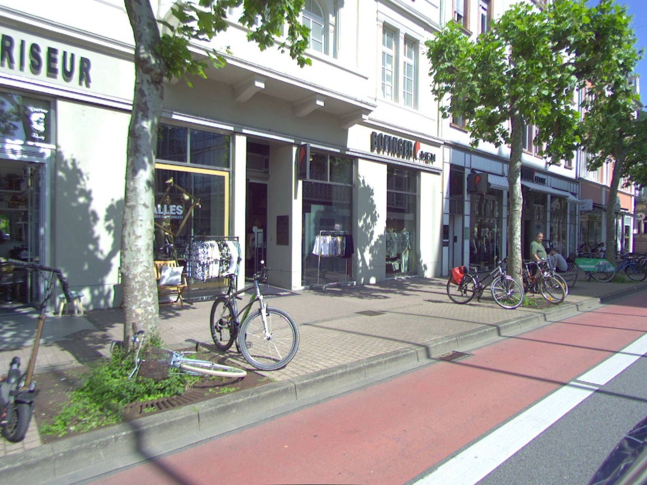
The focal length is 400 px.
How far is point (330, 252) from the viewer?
1090 cm

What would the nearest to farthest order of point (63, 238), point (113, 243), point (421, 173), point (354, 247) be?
point (63, 238) → point (113, 243) → point (354, 247) → point (421, 173)

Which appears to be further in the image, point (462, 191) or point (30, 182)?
point (462, 191)

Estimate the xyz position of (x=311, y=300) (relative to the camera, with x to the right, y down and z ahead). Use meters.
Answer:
(-0.27, 1.29, 9.31)

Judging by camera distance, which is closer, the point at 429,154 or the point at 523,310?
the point at 523,310

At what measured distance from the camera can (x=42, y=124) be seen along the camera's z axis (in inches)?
279

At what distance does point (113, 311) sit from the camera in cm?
746

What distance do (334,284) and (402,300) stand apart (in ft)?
9.45

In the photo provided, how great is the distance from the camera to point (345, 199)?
12.9 metres

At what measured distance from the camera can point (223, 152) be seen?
394 inches

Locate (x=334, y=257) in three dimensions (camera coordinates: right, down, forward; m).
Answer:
(0.33, 0.44, 12.06)

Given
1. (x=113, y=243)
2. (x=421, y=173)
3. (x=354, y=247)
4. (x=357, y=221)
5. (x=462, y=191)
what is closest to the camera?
(x=113, y=243)

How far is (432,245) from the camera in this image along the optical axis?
50.1ft

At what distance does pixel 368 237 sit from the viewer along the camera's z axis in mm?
12835

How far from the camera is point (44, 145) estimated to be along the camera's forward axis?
24.1 feet

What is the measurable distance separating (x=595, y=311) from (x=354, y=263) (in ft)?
20.4

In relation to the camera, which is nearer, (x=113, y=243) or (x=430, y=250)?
(x=113, y=243)

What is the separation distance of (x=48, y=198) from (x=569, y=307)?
10.8 metres

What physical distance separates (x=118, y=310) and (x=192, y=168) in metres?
3.33

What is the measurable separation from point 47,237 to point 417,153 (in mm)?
11480

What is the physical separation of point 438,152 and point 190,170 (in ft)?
33.0

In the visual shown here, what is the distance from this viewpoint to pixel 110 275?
779 centimetres

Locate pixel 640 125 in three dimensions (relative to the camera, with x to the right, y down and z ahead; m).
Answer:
(10.82, -3.86, 13.88)
